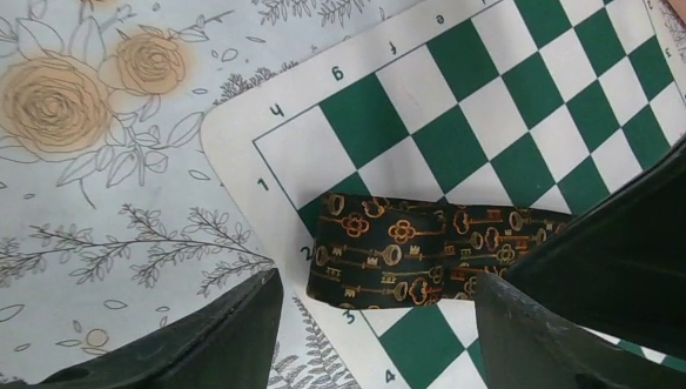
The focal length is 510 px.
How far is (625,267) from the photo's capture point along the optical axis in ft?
0.50

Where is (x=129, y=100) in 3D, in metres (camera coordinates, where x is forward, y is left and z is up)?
(0.218, 0.088, 0.039)

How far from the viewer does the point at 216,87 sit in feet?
0.76

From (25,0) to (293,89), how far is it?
0.11m

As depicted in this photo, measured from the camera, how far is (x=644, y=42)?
347 mm

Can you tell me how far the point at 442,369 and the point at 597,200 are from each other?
0.15 m

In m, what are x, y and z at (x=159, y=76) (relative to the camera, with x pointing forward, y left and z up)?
(0.224, 0.078, 0.050)

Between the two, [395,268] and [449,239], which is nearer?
[395,268]

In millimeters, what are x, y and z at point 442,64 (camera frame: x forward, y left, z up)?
(279, -55, 72)

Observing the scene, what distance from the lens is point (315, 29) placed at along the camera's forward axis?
253mm

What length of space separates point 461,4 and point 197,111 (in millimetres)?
161

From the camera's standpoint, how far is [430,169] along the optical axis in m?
0.27

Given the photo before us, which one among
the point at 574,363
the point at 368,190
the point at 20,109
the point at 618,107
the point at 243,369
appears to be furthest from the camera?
the point at 618,107

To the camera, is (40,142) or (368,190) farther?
(368,190)

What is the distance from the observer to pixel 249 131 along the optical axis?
0.23 metres

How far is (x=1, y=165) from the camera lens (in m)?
0.20

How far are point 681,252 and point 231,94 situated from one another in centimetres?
18.7

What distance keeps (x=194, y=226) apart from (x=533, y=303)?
0.507 ft

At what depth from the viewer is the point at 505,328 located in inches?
4.24

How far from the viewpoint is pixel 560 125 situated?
307 mm

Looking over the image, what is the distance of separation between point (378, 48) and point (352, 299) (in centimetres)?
13.3

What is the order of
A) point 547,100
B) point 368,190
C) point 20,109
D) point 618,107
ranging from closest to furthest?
point 20,109 → point 368,190 → point 547,100 → point 618,107

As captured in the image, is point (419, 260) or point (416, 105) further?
point (416, 105)
